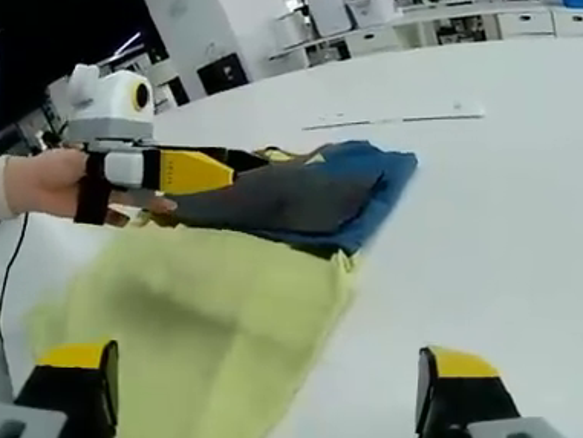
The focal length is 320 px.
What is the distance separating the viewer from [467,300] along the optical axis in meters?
0.172

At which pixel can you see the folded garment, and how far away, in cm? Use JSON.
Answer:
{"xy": [323, 195], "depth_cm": 30.7}

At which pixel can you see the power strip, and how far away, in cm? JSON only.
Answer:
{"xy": [400, 121], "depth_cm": 42.5}

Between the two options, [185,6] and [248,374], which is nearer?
[248,374]

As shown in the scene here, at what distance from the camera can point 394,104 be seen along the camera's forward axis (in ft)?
1.590

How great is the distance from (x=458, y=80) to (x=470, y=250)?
0.439 meters

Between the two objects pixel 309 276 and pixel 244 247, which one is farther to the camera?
pixel 244 247

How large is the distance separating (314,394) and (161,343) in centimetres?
12.9

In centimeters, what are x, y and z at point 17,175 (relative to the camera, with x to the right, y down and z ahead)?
(-24.4, -3.5, 21.0)

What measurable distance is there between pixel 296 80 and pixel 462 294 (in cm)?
93.1

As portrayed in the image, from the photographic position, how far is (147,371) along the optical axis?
20.2 cm

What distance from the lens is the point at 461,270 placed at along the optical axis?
0.193 metres

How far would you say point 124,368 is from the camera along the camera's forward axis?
0.682 feet

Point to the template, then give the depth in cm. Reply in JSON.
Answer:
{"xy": [201, 325], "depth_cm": 22.9}

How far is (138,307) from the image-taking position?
0.269 m

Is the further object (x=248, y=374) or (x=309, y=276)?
(x=309, y=276)

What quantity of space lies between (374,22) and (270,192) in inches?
86.79

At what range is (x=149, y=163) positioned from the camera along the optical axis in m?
0.194

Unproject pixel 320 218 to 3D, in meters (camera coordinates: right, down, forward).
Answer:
(0.025, 0.000, 0.279)

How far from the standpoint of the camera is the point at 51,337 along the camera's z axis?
0.862 ft
